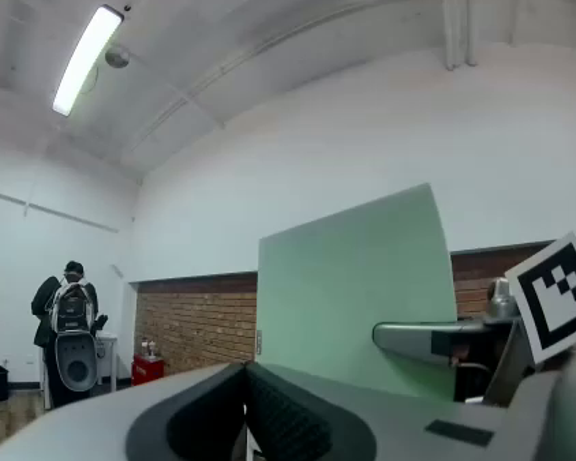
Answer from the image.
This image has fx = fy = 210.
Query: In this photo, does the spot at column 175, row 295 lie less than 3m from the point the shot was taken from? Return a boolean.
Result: True
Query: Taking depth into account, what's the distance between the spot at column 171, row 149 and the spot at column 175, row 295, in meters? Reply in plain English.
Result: Straight-line distance, the spot at column 171, row 149 to the spot at column 175, row 295: 1.8m.
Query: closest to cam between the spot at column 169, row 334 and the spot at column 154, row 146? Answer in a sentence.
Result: Between the spot at column 169, row 334 and the spot at column 154, row 146, the lens is nearest to the spot at column 169, row 334.
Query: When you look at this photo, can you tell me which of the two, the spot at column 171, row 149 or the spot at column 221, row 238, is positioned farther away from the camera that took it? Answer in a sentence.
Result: In terms of distance to the camera, between the spot at column 171, row 149 and the spot at column 221, row 238 the larger belongs to the spot at column 171, row 149.
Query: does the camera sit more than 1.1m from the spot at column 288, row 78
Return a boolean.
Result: True
